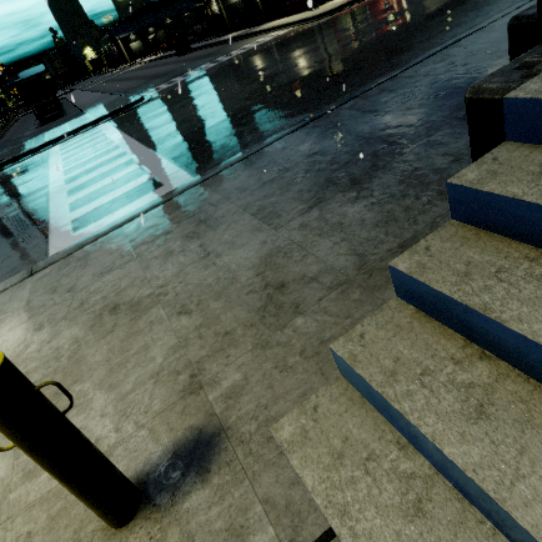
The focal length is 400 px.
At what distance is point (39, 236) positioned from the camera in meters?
7.81

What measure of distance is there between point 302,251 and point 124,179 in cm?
673

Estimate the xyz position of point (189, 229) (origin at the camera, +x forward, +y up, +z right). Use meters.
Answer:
(4.99, 0.55, -1.03)

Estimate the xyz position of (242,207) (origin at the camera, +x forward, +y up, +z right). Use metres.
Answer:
(4.93, 0.81, -0.35)

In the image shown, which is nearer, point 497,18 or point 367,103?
point 367,103

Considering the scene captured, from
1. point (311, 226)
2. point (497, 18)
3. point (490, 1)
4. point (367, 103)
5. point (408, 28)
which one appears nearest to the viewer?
point (311, 226)

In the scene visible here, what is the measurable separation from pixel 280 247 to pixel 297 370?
4.93 feet

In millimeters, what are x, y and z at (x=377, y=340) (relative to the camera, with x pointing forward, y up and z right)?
(2169, -353, 564)

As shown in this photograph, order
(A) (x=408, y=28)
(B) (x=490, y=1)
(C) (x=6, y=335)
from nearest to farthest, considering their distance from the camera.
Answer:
(C) (x=6, y=335), (B) (x=490, y=1), (A) (x=408, y=28)

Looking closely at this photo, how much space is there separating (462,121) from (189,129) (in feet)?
26.3

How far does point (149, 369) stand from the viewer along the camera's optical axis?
3220 millimetres

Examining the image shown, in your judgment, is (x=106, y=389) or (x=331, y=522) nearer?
(x=331, y=522)

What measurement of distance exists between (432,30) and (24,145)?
20.3 meters

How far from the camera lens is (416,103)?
18.6ft

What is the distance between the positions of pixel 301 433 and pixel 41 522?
1.67 meters

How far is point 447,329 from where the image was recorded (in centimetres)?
207

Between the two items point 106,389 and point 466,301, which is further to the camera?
point 106,389

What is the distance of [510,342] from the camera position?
173 centimetres

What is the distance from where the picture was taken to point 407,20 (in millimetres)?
12411

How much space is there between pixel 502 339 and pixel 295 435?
1120 millimetres

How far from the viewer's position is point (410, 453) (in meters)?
1.93

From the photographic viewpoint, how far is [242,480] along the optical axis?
227cm

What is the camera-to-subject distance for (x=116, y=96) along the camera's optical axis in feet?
82.2
